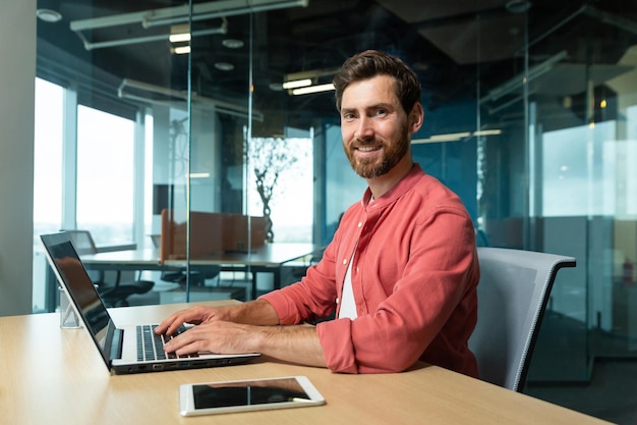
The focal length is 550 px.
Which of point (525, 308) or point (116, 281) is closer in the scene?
point (525, 308)

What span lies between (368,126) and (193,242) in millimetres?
2084

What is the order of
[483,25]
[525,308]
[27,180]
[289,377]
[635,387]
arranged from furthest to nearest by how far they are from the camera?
[483,25] > [635,387] > [27,180] > [525,308] > [289,377]

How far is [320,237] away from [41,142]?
205 cm

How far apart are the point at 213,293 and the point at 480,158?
6.39 feet

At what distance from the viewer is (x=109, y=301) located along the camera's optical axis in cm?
390

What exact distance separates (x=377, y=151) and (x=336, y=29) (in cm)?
272

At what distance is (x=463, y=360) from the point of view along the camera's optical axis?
1180 mm

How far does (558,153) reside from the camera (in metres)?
3.50

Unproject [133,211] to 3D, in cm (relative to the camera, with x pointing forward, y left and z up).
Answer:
(397, 133, 1)

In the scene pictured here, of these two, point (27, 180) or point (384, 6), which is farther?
point (384, 6)

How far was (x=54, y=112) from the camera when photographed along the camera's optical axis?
3.77m

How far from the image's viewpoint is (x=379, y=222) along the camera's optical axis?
129 centimetres

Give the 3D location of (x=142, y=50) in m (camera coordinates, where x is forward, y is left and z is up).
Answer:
(3.83, 1.22, 1.12)

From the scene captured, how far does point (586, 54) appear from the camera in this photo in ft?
11.3

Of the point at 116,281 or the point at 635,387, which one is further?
the point at 116,281

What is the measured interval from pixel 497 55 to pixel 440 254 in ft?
9.79

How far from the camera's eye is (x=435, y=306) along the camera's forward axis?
1002mm

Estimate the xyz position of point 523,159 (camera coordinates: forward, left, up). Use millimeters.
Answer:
(3570, -1328, 343)

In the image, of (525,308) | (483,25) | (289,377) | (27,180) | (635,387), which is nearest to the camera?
(289,377)

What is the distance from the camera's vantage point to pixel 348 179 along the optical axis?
378 cm

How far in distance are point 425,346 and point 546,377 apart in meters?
2.82

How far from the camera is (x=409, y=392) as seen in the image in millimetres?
831
